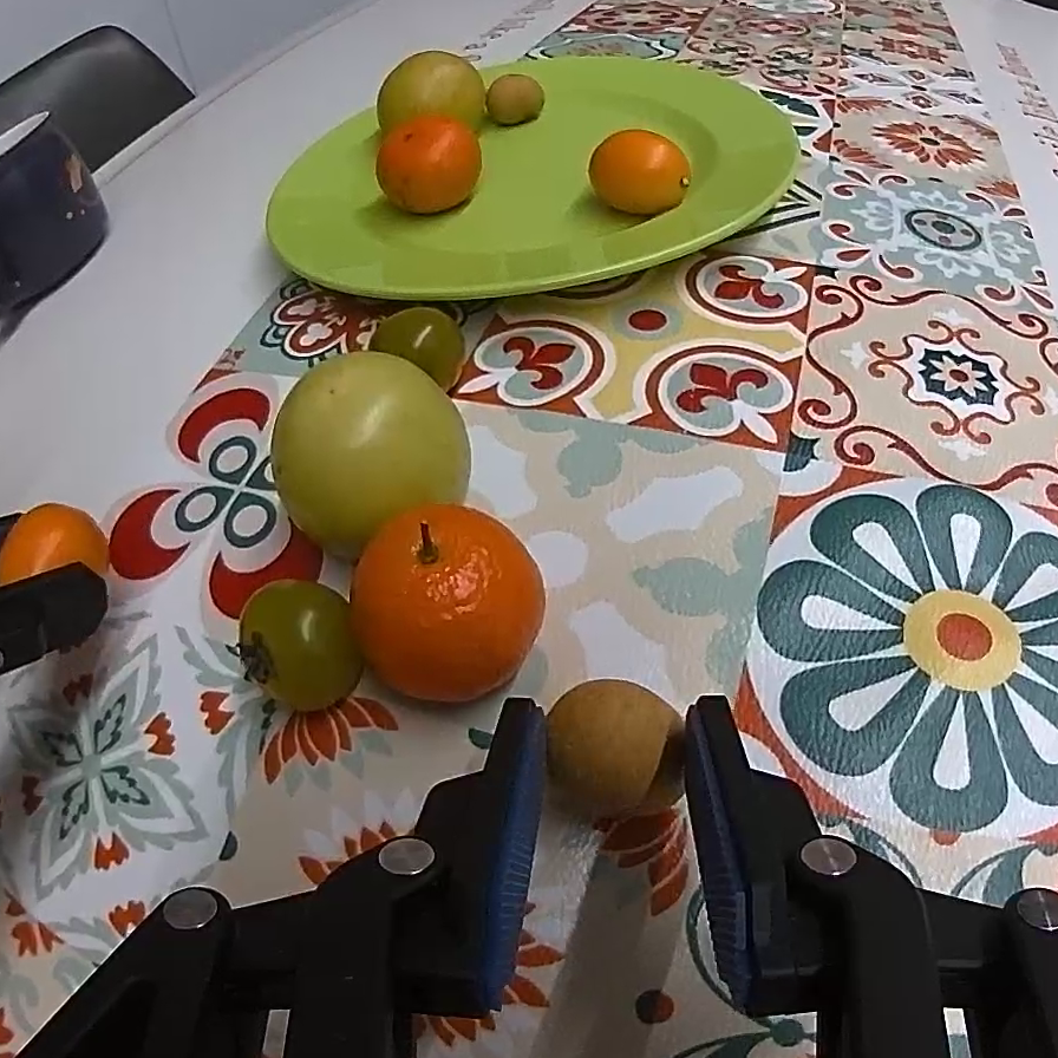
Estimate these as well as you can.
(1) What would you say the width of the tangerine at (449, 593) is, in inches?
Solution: 1.5 in
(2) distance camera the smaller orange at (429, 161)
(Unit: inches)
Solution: 9.4 in
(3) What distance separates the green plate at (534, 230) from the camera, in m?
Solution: 0.247 m
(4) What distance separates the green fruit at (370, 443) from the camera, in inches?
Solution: 5.8 in
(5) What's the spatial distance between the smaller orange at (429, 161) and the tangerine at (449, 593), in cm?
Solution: 18.5 cm
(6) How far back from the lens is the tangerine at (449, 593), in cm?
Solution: 13.2 cm
